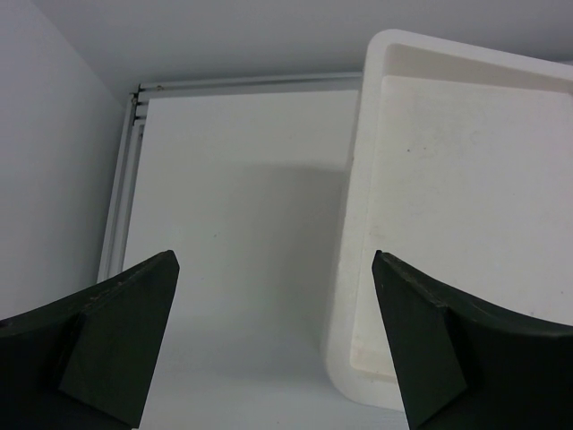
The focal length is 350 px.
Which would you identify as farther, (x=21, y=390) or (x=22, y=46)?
(x=22, y=46)

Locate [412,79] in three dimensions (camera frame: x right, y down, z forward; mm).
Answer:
(106, -118, 302)

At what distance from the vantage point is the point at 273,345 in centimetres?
46.8

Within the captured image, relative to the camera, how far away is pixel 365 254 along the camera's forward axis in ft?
0.841

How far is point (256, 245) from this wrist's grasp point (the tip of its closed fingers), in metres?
0.368

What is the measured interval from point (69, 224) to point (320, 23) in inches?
19.98

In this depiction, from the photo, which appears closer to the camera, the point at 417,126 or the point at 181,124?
the point at 417,126

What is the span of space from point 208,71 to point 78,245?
0.373 metres

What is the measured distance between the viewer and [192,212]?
53.9 cm

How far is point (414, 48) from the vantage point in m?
0.276

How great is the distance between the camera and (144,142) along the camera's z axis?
0.586 metres

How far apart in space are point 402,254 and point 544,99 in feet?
0.595

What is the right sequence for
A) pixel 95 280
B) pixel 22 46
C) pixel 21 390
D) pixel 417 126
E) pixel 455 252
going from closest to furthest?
pixel 21 390, pixel 455 252, pixel 417 126, pixel 22 46, pixel 95 280

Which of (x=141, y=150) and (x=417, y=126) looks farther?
(x=141, y=150)

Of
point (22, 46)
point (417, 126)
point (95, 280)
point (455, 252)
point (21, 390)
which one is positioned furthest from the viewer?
point (95, 280)

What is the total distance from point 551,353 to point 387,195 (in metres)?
0.228

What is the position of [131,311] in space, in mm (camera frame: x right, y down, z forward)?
(-49, 30, 108)

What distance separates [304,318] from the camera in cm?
47.6

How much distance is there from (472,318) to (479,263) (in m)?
0.201

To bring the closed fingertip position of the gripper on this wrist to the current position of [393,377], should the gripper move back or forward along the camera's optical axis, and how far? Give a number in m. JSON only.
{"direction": "forward", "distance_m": 0.069}

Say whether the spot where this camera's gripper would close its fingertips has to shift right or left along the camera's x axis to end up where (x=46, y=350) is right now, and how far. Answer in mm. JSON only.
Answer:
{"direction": "left", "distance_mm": 43}

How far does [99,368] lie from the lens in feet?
0.295

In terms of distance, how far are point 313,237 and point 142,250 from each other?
10.16 inches

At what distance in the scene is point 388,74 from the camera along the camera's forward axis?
301 millimetres

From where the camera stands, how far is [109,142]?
677 millimetres

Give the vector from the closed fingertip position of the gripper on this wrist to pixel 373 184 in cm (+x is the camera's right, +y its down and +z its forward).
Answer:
(7.2, -4.3, 12.5)

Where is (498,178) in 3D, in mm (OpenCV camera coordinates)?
(161, -28, 269)
